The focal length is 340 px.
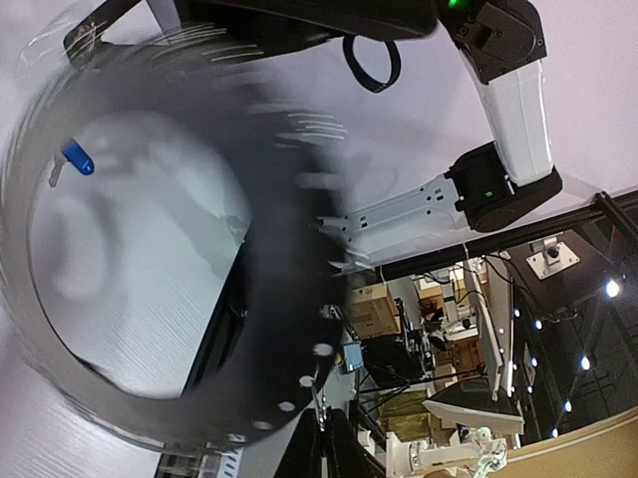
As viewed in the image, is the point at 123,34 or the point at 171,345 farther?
the point at 123,34

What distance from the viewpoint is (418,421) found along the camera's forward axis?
135.99 inches

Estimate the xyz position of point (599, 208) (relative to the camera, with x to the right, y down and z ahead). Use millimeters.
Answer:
(670, -76, 605)

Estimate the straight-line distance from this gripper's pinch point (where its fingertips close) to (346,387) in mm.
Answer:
784

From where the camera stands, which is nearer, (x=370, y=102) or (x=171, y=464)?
(x=171, y=464)

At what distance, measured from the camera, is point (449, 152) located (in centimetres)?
61.3

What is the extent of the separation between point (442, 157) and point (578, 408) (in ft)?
16.404

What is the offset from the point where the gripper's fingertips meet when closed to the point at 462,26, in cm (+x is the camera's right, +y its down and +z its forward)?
(8.6, -18.2, 7.1)

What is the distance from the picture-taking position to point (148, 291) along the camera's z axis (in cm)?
34.1

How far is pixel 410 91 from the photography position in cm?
54.7

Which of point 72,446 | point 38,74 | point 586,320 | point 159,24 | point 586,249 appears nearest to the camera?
point 72,446

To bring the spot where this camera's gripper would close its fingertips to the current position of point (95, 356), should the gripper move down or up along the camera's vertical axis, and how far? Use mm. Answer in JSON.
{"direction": "down", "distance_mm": 50}

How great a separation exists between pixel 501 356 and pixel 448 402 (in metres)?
2.268

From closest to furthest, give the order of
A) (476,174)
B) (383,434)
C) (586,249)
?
(476,174) < (586,249) < (383,434)

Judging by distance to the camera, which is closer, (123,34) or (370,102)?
(123,34)

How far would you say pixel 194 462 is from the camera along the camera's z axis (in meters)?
0.311

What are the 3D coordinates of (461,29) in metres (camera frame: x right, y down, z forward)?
(0.088, -0.126, 0.164)

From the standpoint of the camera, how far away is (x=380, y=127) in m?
0.600

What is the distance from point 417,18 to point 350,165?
592mm

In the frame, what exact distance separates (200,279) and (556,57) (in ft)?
2.324

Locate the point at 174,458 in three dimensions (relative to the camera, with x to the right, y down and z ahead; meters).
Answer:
(-0.146, 0.229, 0.291)

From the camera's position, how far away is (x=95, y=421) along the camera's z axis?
0.228 meters

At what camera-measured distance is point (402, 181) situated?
66.8 centimetres

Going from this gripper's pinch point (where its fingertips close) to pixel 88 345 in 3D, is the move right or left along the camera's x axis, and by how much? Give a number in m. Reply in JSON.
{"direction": "left", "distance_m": 0.203}

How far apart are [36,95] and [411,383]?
4.007 meters

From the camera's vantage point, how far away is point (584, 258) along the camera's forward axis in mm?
634

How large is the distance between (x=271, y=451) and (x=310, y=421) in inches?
17.88
